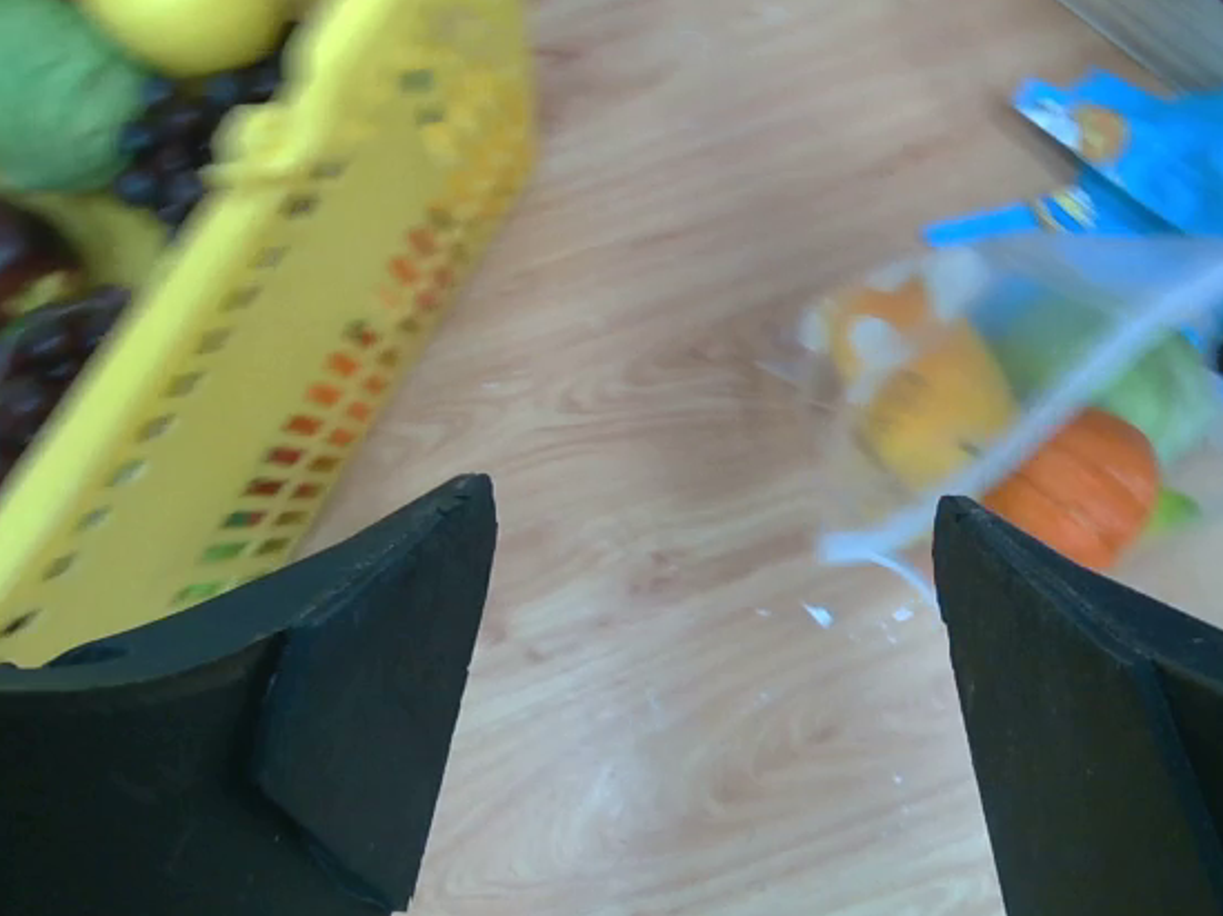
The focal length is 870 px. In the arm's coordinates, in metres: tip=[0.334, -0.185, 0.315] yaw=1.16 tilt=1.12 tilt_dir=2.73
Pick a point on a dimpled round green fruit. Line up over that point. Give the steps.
Dimpled round green fruit: pixel (1161, 394)
Spot straight below the gripper: (713, 578)
Gap right in the picture ≈ 0.183 m
Gap up in the picture ≈ 0.073 m
Picture right, in the arm's axes = (cos(yaw), sin(yaw)) = (cos(1.16), sin(1.16)) = (0.399, 0.917)
Picture up, in the arm's axes = (-sin(yaw), cos(yaw)) = (-0.917, 0.399)
Move = gap right × picture right + gap up × picture up = 0.183 × (0.399, 0.917) + 0.073 × (-0.917, 0.399) = (0.006, 0.197) m
Goal = tip + move = (0.334, -0.185) + (0.006, 0.197) = (0.340, 0.012) m
Distance to move = √(0.006² + 0.197²) = 0.197 m
Already lined up (within 0.02 m)? 0.197 ≥ 0.02, so no
